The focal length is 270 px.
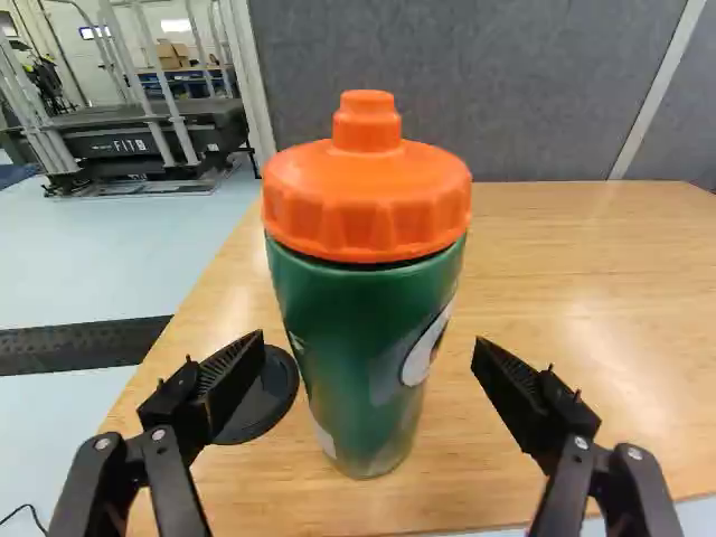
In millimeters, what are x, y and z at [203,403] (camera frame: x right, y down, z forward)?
(-72, 53, 116)

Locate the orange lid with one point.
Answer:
(367, 203)

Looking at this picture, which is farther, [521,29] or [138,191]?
[138,191]

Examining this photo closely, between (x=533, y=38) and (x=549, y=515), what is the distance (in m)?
0.678

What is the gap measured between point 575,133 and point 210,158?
2.662 metres

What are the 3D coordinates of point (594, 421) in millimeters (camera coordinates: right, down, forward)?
(92, 57, 107)

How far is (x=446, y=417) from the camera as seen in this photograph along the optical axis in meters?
0.203

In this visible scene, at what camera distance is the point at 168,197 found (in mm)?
2366

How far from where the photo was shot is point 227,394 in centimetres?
13.6

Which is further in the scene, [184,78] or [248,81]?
[184,78]

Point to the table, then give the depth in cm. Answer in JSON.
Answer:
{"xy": [581, 291], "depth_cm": 30.9}

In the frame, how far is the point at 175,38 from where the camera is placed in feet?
13.502

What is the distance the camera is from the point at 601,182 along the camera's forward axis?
0.578 metres

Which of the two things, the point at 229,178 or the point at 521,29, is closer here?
the point at 521,29

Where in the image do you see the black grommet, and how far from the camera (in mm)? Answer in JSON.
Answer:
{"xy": [264, 402], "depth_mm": 208}

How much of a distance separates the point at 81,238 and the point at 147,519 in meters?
2.578

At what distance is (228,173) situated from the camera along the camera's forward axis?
112.00 inches

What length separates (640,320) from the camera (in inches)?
10.78

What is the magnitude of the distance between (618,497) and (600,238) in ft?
1.368

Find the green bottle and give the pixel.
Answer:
(358, 336)

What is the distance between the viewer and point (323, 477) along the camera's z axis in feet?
0.570
